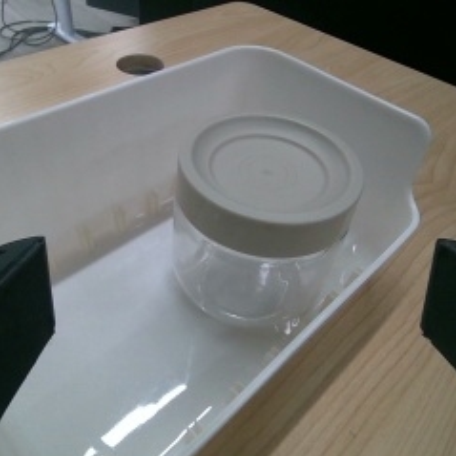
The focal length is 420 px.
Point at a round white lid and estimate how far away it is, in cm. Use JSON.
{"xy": [271, 176], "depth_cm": 17.5}
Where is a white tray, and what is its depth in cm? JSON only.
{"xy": [147, 373], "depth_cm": 20.0}
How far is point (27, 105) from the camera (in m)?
0.360
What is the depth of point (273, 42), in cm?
49.4
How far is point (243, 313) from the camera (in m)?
0.192
